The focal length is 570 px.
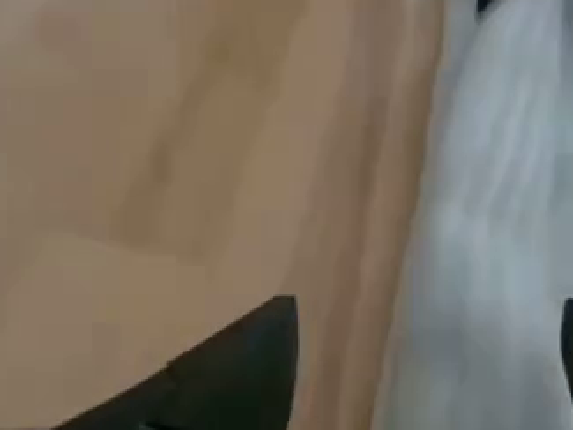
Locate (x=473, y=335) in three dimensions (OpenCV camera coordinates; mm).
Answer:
(58, 38, 172)

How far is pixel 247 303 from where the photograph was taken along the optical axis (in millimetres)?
177

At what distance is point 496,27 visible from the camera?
241mm

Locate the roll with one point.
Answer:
[498,200]

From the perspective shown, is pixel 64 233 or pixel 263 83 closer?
pixel 64 233

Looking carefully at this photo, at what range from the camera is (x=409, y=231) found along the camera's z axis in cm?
20.2

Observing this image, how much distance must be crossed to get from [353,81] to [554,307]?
0.127 metres

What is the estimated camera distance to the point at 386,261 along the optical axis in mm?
193

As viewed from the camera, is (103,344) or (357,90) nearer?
(103,344)

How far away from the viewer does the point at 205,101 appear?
228mm

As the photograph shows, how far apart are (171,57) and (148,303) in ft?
0.368

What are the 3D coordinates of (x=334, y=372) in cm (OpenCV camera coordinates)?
(1.4, 4.6, 16.7)

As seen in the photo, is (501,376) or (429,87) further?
(429,87)

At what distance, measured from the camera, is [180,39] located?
24.8 cm

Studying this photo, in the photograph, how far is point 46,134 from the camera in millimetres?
207

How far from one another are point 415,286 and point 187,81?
0.121 metres

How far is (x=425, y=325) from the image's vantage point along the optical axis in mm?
174

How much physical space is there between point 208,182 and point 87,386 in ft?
0.253
